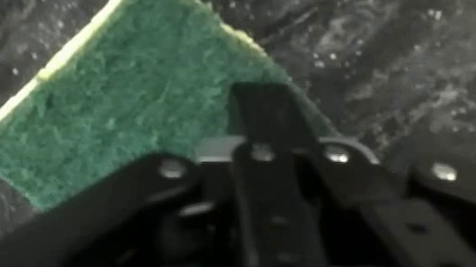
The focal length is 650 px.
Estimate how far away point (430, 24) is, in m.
0.181
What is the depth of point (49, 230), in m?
0.102
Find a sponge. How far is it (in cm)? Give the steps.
Pixel: (124, 100)
Edge pixels: (36, 206), (220, 20)
Size in pixels = sqrt((220 - 36)**2 + (206 - 20)**2) = 262 px
Real size ~ 7.3 cm
Depth = focal length * real size / size in pixels = 650 * 7.3 / 262 = 18.1 cm
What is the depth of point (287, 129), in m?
0.140
